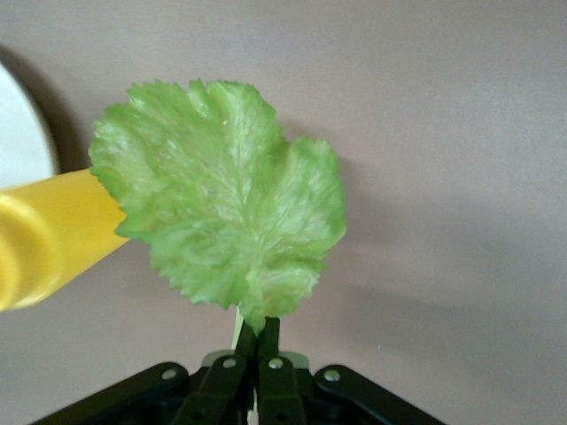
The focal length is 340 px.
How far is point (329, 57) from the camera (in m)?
0.22
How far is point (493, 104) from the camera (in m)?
0.22
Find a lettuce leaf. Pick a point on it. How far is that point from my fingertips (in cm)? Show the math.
Where the fingertips would meet: pixel (263, 338), depth ~ 16.4 cm
Lettuce leaf: pixel (236, 207), depth ~ 13.2 cm
Forward = object depth - fingertip depth = 13.2 - 16.4 = -3.2 cm
Right of the fingertips ~ -0.8 cm
Down from the fingertips ~ -6.2 cm
Total distance = sqrt(forward**2 + right**2 + down**2) = sqrt((-3.2)**2 + (-0.8)**2 + (-6.2)**2) = 7.0 cm
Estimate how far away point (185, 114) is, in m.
0.13
